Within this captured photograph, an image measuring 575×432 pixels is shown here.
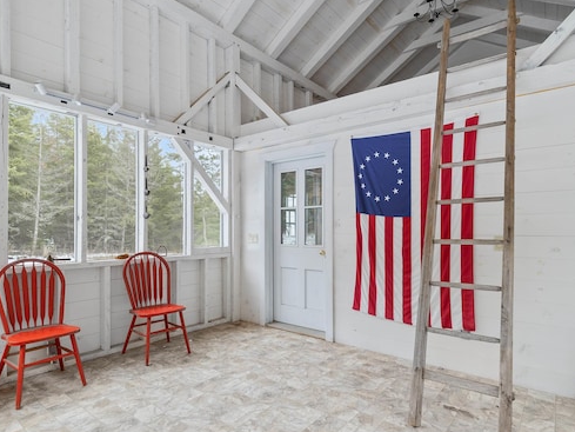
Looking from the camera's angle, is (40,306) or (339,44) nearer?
(40,306)

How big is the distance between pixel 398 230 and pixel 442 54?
1.58 m

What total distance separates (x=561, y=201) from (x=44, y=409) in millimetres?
4143

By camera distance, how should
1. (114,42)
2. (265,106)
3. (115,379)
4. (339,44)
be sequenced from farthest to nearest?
(339,44), (265,106), (114,42), (115,379)

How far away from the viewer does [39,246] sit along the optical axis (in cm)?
309

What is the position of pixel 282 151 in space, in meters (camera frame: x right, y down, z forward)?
(-0.07, -0.81, 4.48)

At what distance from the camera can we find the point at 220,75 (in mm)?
4778

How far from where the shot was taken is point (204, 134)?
174 inches

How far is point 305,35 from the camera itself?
213 inches

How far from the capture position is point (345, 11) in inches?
206

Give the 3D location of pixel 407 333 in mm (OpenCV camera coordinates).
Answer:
(1172, 1161, 3487)

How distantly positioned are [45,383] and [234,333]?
6.50 feet

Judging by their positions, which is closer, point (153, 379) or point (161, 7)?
point (153, 379)

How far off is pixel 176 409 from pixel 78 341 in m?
1.53

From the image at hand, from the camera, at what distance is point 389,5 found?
5530 mm

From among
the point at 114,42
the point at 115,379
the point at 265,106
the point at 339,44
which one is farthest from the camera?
the point at 339,44

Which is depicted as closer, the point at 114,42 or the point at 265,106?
the point at 114,42

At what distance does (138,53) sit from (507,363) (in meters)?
4.31

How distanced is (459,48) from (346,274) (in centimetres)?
547

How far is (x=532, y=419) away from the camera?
2.42 metres

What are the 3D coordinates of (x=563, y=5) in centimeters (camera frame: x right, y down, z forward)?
(353, -269, 476)

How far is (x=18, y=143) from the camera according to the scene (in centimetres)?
298

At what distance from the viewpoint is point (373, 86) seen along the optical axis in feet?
22.6
